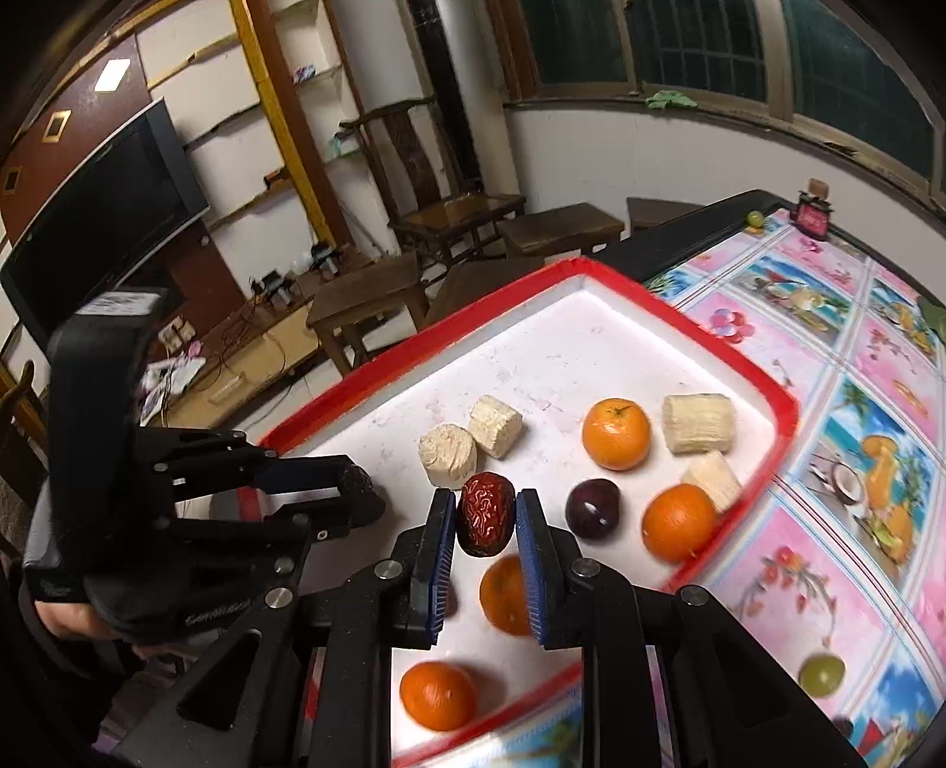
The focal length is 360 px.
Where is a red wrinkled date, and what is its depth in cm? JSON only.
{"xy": [485, 521], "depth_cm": 11.4}
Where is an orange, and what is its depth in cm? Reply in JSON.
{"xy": [679, 520], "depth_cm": 13.1}
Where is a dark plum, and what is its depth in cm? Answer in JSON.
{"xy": [593, 508], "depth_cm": 15.2}
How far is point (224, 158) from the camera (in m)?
1.091
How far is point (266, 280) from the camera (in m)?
1.377
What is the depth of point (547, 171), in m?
1.588
